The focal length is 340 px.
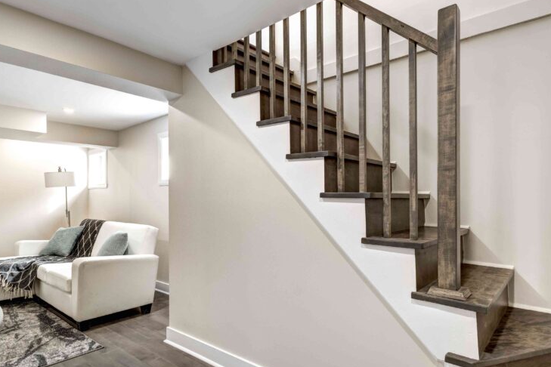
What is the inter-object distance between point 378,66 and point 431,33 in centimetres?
36

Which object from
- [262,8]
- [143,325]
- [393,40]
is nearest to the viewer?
[262,8]

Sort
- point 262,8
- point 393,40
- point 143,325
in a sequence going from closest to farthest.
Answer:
point 262,8, point 393,40, point 143,325

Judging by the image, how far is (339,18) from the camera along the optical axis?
184cm

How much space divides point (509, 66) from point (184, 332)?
9.20 ft

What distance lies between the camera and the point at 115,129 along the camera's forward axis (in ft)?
17.9

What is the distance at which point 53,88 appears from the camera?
3.44 metres

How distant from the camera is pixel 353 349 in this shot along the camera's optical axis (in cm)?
172

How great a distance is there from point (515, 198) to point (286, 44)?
61.6 inches

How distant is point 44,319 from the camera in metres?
3.22

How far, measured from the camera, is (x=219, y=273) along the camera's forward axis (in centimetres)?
237

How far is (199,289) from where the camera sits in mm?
2509

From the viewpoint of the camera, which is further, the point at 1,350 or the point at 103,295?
the point at 103,295

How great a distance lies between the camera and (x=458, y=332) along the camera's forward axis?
1355 mm

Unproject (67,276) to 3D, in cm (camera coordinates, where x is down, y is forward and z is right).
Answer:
(94, 321, -209)

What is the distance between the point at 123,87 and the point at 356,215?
6.26 ft

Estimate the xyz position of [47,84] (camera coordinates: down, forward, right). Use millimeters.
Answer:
(-999, 3329, -2322)

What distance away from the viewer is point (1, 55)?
1862mm

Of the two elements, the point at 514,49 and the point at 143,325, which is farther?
the point at 143,325

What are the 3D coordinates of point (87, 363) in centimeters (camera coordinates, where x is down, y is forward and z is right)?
(133, 234, -139)

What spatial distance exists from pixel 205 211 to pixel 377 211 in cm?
128

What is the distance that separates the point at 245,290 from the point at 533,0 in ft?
7.54

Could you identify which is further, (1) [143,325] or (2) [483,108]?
(1) [143,325]
